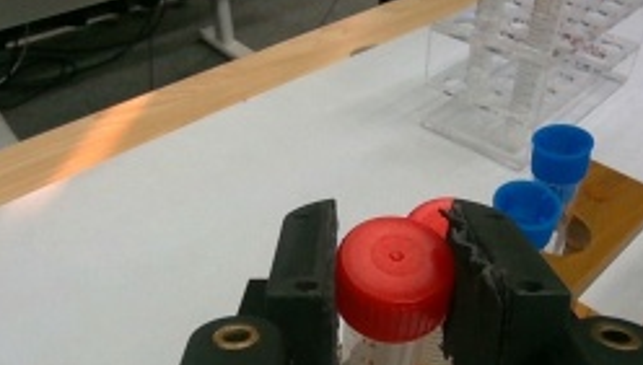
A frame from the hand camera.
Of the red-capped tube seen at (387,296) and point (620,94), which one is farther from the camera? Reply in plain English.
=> Point (620,94) is more distant.
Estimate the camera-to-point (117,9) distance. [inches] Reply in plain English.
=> It's about 86.4 inches away.
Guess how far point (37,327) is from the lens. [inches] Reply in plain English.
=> I'd say 10.4 inches.
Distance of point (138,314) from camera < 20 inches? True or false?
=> true
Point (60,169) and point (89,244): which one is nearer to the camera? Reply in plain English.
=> The closer one is point (89,244).
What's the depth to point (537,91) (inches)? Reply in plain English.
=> Roughly 12.7 inches.
